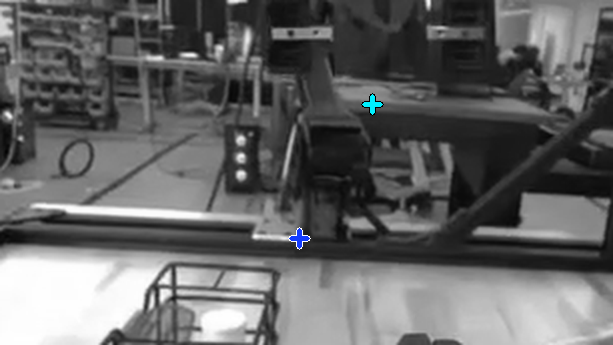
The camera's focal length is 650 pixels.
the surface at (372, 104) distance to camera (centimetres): 121
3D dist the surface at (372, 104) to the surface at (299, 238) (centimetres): 47
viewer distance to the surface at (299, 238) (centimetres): 80
